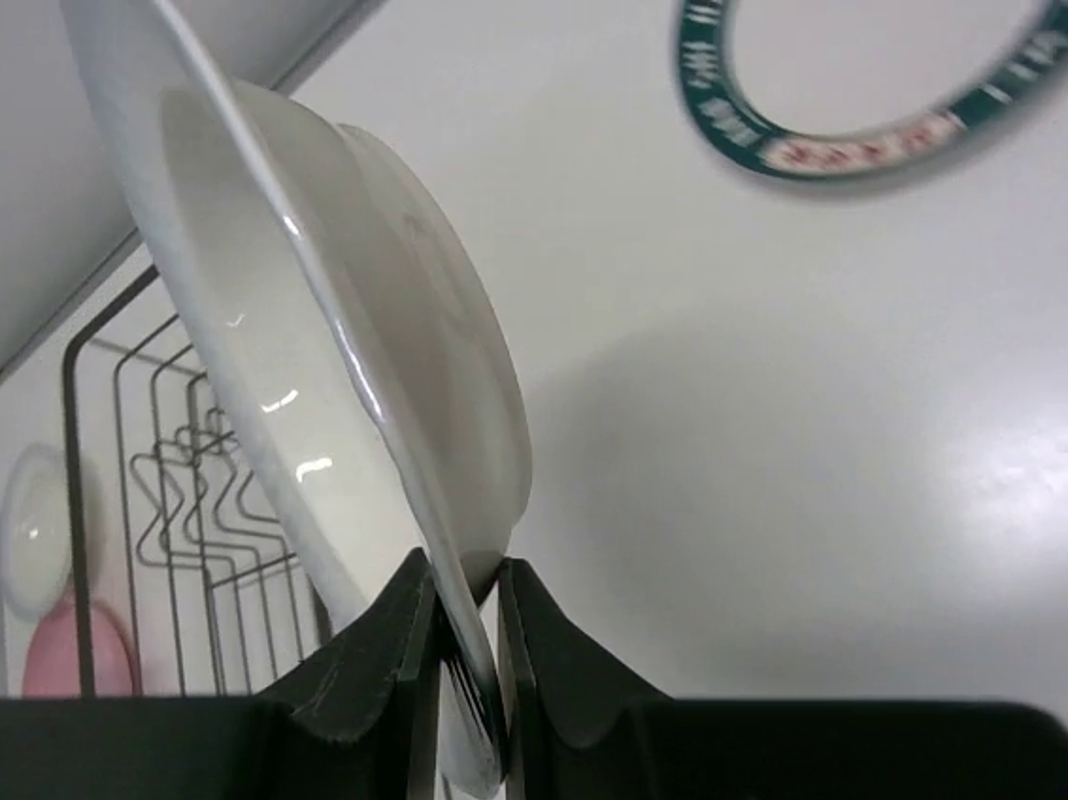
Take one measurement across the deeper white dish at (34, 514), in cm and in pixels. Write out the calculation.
Actual size ~ 18.8 cm
Edges: (35, 446), (35, 619)
Size in the image = 619 - 446 = 173 px
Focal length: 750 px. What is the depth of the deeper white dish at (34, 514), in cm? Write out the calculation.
Distance from the camera = focal length * actual size / size in the image = 750 * 18.8 / 173 = 81.5 cm
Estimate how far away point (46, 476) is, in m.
0.800
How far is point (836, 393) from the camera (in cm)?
32.5
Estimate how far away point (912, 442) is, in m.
0.305
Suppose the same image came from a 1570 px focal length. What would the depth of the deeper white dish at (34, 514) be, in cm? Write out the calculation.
Distance from the camera = focal length * actual size / size in the image = 1570 * 18.8 / 173 = 170.6 cm
